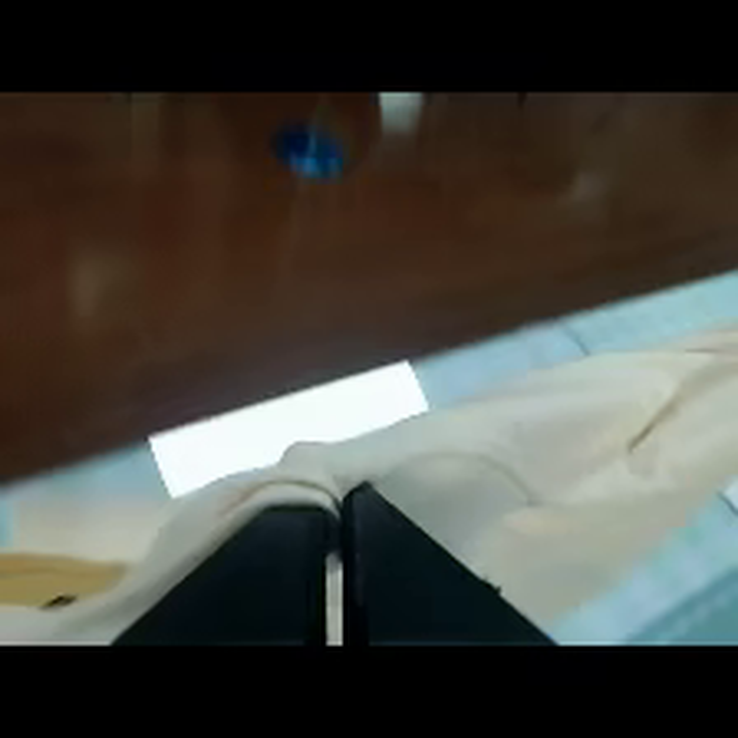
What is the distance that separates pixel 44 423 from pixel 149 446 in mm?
98

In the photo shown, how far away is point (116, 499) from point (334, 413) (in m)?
0.247

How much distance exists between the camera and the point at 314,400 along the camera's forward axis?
0.847 metres

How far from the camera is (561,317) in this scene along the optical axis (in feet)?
3.504

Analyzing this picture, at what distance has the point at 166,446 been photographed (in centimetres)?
75.5

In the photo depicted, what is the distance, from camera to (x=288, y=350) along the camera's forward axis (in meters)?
0.884

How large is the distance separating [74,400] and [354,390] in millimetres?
293

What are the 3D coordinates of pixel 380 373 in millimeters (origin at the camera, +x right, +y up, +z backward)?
(42, 9, -902)

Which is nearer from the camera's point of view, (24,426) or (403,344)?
(24,426)

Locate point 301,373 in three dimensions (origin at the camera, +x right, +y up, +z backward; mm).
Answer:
(-46, 8, -867)

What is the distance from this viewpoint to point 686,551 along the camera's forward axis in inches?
34.56

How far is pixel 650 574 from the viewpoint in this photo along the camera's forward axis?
2.742ft

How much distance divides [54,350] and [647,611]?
0.657 m

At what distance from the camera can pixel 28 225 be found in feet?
2.951

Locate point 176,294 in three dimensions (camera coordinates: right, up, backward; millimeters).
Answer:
(-189, 98, -893)

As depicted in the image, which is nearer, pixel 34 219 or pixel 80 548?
pixel 80 548

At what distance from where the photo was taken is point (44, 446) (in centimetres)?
71.7

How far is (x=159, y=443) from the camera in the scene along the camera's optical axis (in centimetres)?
75.6

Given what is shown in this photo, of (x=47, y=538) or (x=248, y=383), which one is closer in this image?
(x=47, y=538)

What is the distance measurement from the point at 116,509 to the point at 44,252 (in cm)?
34.2

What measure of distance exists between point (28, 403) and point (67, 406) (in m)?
0.035
